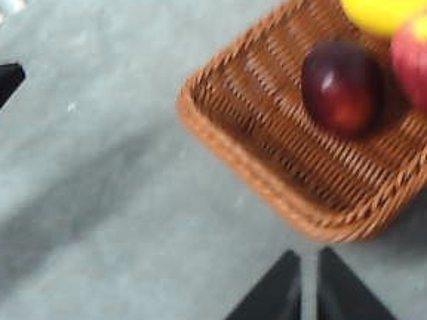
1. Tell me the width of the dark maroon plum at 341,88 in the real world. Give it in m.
I'd estimate 0.053m.
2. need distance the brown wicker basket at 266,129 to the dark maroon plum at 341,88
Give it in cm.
Just about 9.2cm.
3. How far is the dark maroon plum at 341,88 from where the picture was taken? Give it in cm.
Close to 43.3cm.
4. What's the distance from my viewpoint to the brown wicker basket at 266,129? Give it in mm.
Its depth is about 502mm.
